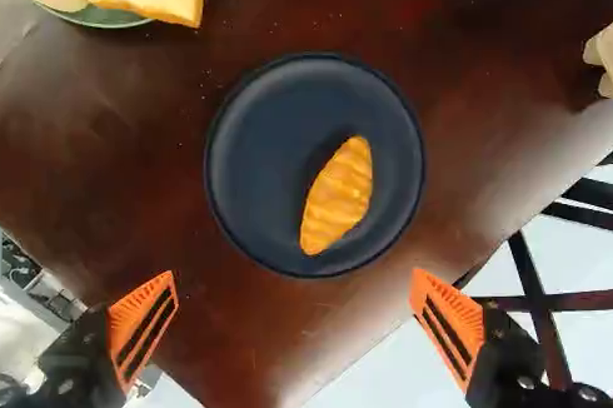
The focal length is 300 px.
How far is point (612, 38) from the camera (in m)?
0.31
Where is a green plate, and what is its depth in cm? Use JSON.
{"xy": [90, 15], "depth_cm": 31.0}
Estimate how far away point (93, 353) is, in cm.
11.2
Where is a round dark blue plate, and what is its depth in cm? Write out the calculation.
Location: (290, 114)
Opposite edges: (314, 54), (314, 277)
Span in the image = 277 − 54 = 223 px
Physical span ≈ 25.7 cm
Distance from the camera = focal length × physical span ÷ span in the image = 300 × 25.7 ÷ 223 = 34.6 cm
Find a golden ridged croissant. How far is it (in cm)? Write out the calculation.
Location: (338, 199)
Opposite edges: (311, 254), (367, 142)
Span in the image = √((367 − 311)² + (254 − 142)²) = 125 px
Physical span ≈ 14.2 cm
Distance from the camera = focal length × physical span ÷ span in the image = 300 × 14.2 ÷ 125 = 34.1 cm
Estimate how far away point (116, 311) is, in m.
0.14
